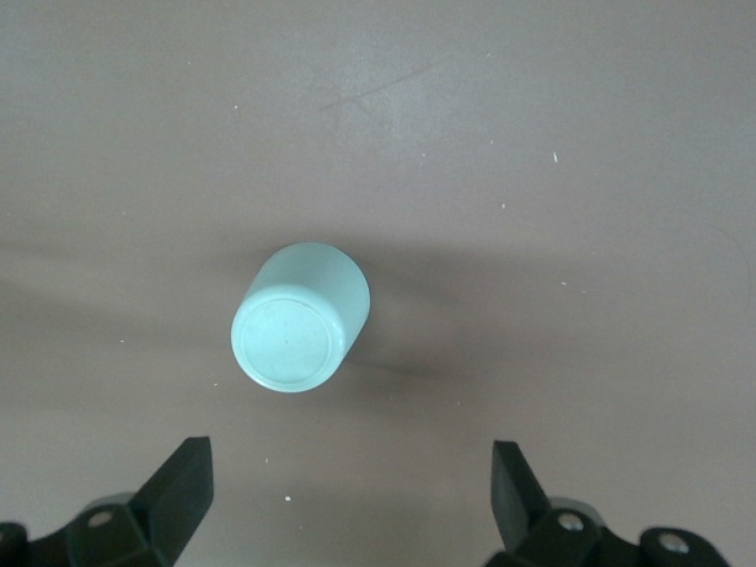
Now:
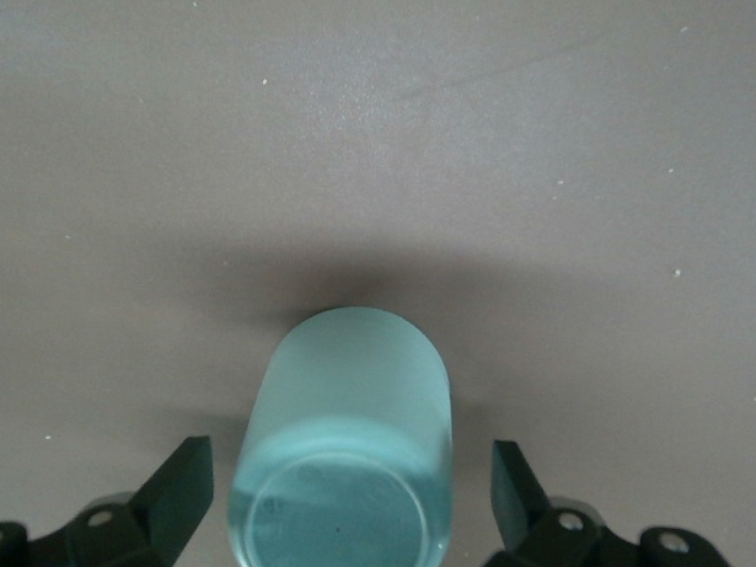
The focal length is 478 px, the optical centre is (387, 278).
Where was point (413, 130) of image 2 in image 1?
[330, 130]
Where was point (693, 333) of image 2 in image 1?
[519, 244]
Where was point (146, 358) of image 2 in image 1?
[179, 286]
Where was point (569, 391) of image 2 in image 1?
[445, 287]
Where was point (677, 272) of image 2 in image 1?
[503, 205]
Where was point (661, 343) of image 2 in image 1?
[499, 252]
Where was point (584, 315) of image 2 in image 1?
[448, 237]
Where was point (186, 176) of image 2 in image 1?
[192, 169]
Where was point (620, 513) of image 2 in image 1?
[486, 363]
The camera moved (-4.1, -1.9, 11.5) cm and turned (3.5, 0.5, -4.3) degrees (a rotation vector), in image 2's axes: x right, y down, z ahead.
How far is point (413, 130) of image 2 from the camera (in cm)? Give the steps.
In image 1: (330, 130)
Lens distortion: small
Without the rotation = (330, 130) rotated by (-3.5, -0.5, 4.3) degrees = (337, 157)
Parallax in x = 337 - 413 = -76 px
Pixels from centre = 337 - 387 = -50 px
Depth = (focal length · move right - pixels from centre · move ahead) / parallax = (478 · (-4.1) - (-50) · 11.5) / (-76) = (-1959.8 - (-575)) / (-76) = -1384.8 / (-76) = 18.2 cm
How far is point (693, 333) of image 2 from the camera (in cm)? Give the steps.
In image 1: (519, 244)
Lens distortion: small
Without the rotation = (519, 244) rotated by (-3.5, -0.5, 4.3) degrees = (515, 283)
Parallax in x = 515 - 693 = -178 px
Pixels from centre = 515 - 387 = 128 px
Depth = (focal length · move right - pixels from centre · move ahead) / parallax = (478 · (-4.1) - 128 · 11.5) / (-178) = (-1959.8 - 1472) / (-178) = -3431.8 / (-178) = 19.3 cm
